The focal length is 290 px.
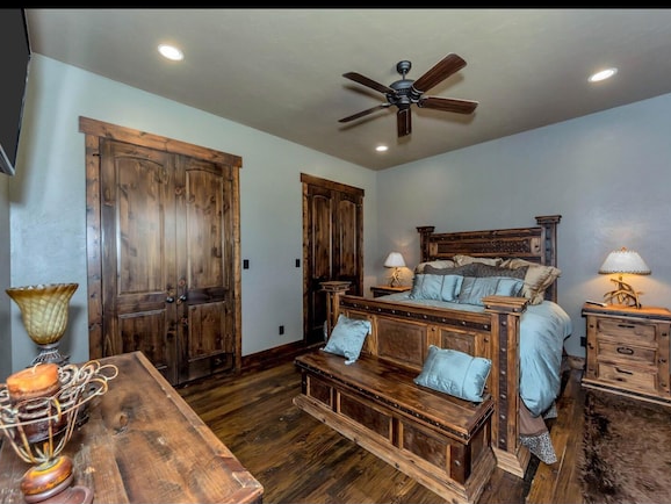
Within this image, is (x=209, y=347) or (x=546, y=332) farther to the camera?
(x=209, y=347)

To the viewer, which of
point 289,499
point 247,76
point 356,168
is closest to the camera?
point 289,499

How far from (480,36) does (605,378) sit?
3.28 metres

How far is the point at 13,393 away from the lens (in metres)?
0.76

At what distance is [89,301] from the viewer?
250cm

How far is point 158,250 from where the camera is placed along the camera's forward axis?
288 cm

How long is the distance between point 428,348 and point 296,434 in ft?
3.95

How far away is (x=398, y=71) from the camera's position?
232 centimetres

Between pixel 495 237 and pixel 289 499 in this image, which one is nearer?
pixel 289 499

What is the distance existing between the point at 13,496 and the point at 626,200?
4624mm

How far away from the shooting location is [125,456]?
85 centimetres

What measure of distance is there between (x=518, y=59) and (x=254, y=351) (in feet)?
12.5

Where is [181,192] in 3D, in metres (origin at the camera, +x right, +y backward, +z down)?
(-1.56, -3.01, -0.61)

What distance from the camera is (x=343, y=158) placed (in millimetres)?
4669

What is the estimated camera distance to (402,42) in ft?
6.81

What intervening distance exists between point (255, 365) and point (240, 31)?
10.6 feet

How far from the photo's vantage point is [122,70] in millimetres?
2460

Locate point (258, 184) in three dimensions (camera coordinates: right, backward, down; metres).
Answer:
(-0.94, -3.60, -0.83)

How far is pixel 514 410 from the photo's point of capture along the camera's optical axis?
70.4 inches

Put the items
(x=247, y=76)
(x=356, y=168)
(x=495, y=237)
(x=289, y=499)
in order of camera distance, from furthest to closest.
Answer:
(x=356, y=168)
(x=495, y=237)
(x=247, y=76)
(x=289, y=499)

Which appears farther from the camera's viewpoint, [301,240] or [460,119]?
[301,240]

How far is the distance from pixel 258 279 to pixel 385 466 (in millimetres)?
2408

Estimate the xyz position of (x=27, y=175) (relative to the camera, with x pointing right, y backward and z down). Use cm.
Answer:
(-231, -226, -57)
